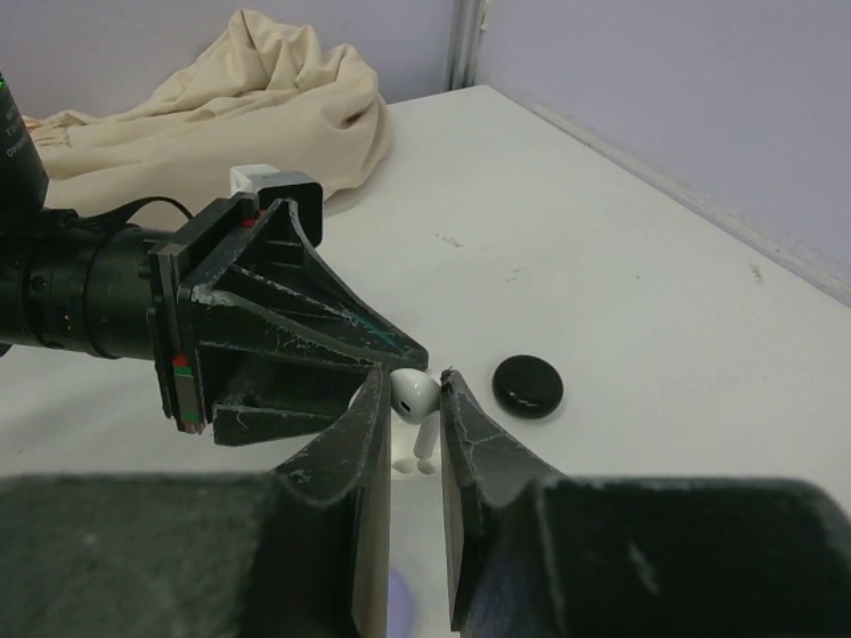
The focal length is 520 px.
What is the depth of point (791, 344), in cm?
43.0
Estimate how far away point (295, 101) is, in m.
0.454
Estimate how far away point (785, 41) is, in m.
0.439
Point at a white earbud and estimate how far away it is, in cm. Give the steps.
Position in the image: (415, 392)
Edges: (415, 370), (415, 424)
Size in pixels = 424 - 370 = 54 px
Actual size ≈ 1.6 cm
Depth = focal length · actual size / size in pixels = 520 · 1.6 / 54 = 15.4 cm
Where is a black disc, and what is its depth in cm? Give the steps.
Position in the image: (527, 384)
Edges: (502, 362), (551, 411)
Size in pixels = √((551 - 502)² + (411 - 362)²) = 69 px
Actual size ≈ 4.7 cm
Depth = focal length · actual size / size in pixels = 520 · 4.7 / 69 = 35.4 cm
